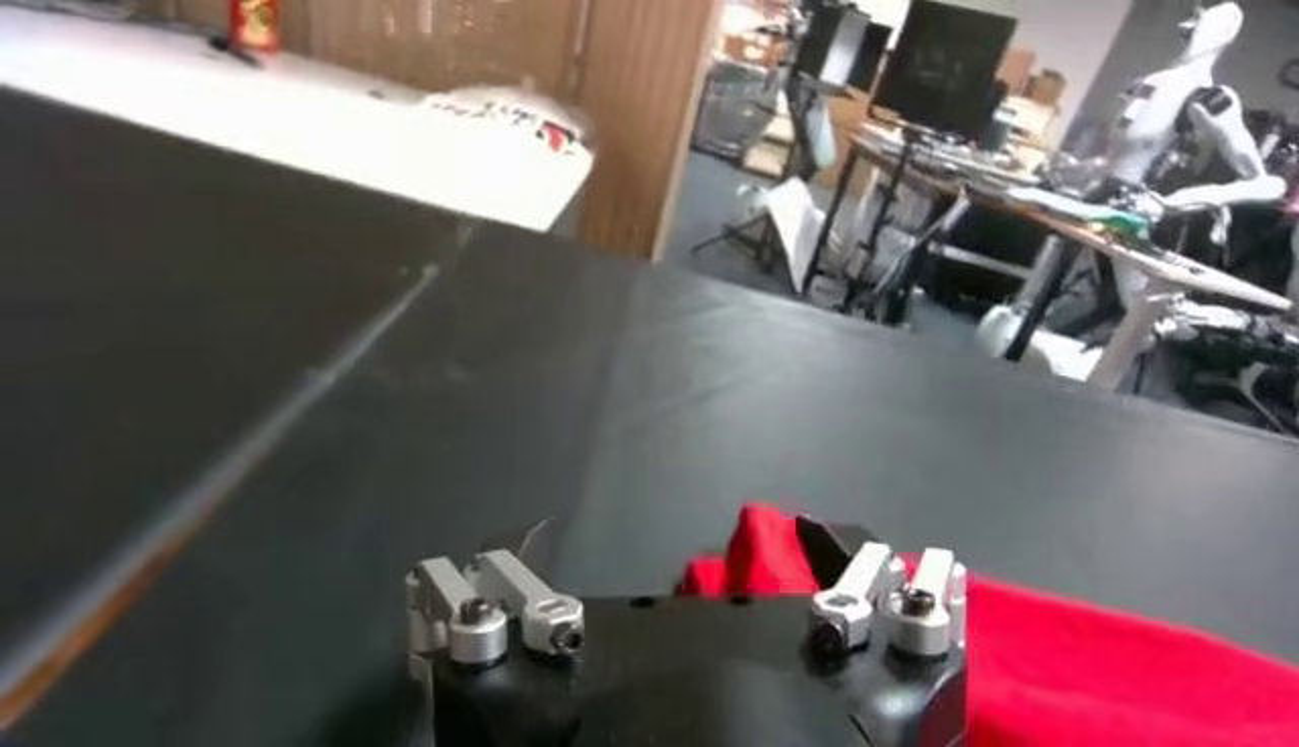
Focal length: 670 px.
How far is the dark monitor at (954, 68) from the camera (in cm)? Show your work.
Physical size ≈ 30.9 cm
Edges: (895, 51), (994, 80)
Size in pixels = √((994 - 895)² + (80 - 51)²) = 103 px
Distance from the camera = focal length · physical size / size in pixels = 670 · 30.9 / 103 = 201.0 cm
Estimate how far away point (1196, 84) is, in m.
2.363
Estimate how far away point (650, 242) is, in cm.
105.0
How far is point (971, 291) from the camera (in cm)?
395.7
